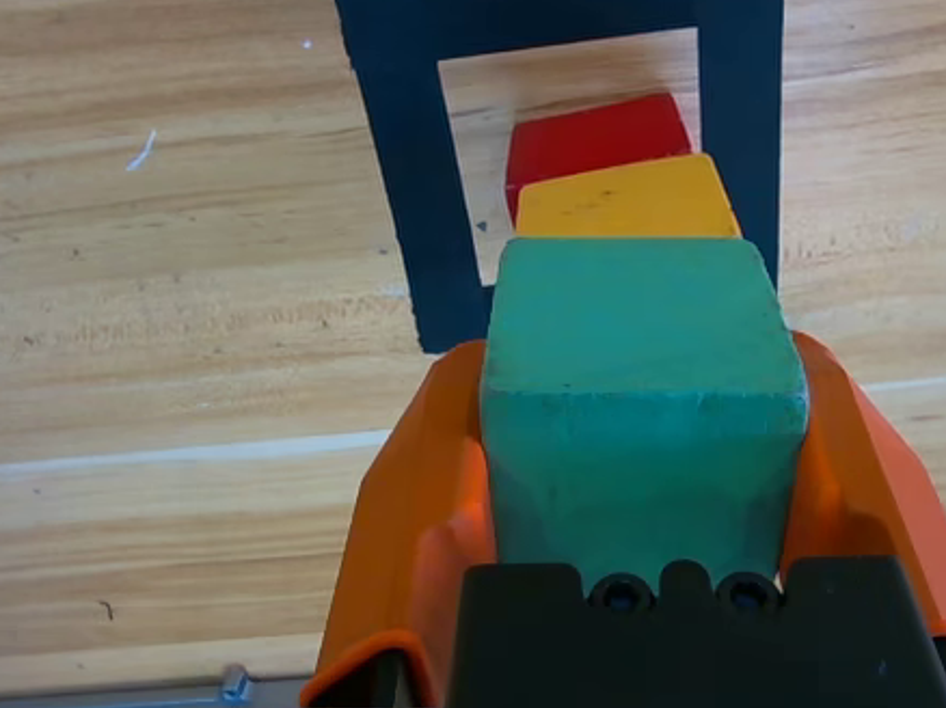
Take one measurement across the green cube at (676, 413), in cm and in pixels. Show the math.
Physical size ~ 4.1 cm
Opposite edges: (482, 413), (806, 413)
Size in pixels = 806 - 482 = 324 px
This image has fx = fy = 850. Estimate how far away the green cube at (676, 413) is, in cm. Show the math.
Depth = focal length * physical size / size in pixels = 850 * 4.1 / 324 = 10.8 cm
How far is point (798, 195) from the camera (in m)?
0.223
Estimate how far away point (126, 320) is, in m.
0.242
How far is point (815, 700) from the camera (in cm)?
6.7
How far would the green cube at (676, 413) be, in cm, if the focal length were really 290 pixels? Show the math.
Depth = focal length * physical size / size in pixels = 290 * 4.1 / 324 = 3.7 cm
